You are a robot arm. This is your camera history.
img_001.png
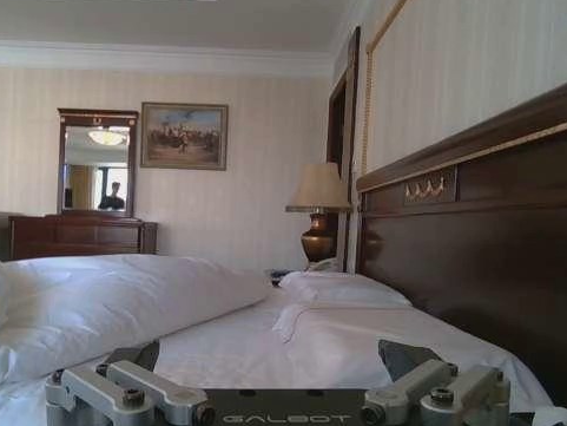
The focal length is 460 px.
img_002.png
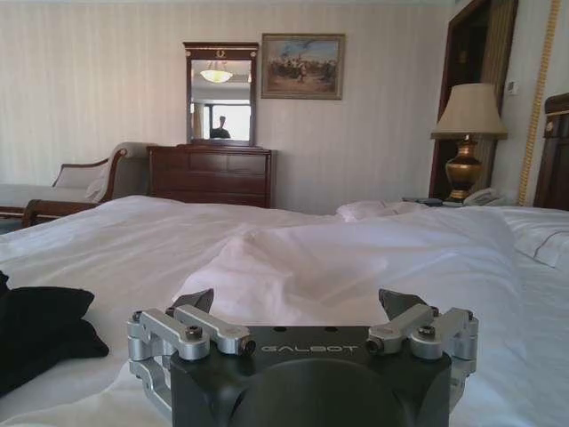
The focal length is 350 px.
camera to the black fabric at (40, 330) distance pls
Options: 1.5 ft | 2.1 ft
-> 1.5 ft
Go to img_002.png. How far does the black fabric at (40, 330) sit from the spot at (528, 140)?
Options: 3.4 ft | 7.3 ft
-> 7.3 ft
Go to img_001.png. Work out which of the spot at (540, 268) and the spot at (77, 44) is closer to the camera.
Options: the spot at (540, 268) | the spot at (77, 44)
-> the spot at (540, 268)
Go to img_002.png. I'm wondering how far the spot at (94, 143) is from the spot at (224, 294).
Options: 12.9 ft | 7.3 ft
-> 12.9 ft
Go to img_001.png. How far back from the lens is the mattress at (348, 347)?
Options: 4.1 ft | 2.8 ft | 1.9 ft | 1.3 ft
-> 2.8 ft
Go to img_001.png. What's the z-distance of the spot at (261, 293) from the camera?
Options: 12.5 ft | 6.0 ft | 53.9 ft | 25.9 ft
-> 6.0 ft
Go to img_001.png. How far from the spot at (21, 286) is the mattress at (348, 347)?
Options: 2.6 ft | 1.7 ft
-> 2.6 ft
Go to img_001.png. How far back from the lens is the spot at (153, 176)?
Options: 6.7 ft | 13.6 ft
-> 13.6 ft
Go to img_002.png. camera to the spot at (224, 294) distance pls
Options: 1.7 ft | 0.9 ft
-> 0.9 ft
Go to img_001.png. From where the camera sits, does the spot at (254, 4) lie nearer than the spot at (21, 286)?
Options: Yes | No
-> No
